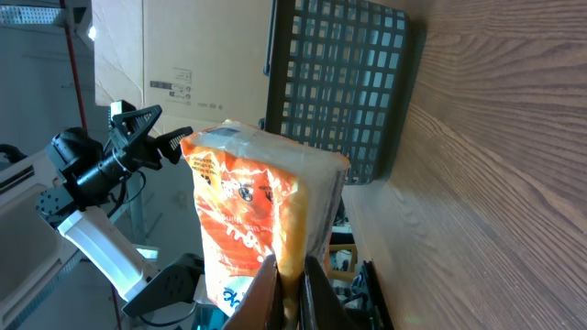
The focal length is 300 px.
Q: Would you say the surface at 51,76 is behind the surface at 127,20, depth-wise, from the camera's view?
A: Yes
Q: Would you say the surface at 151,144 is behind the surface at 60,104, depth-wise, from the camera's view?
A: No
Q: Would you say the surface at 16,208 is behind the surface at 57,109, depth-wise, from the camera's view?
A: No
